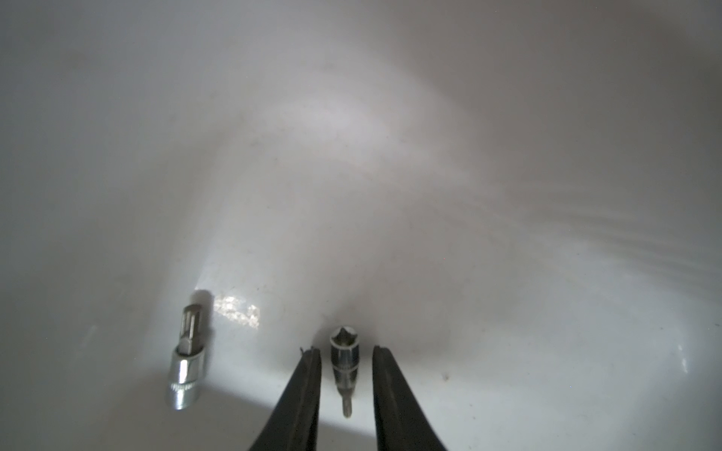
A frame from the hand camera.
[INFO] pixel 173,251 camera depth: 0.08 meters
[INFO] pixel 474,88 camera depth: 0.08 meters
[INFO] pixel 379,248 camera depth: 0.09 meters
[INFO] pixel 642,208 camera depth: 0.10 meters
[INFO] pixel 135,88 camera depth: 0.07 meters
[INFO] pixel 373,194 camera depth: 0.08 meters
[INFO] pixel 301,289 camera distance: 0.09 meters
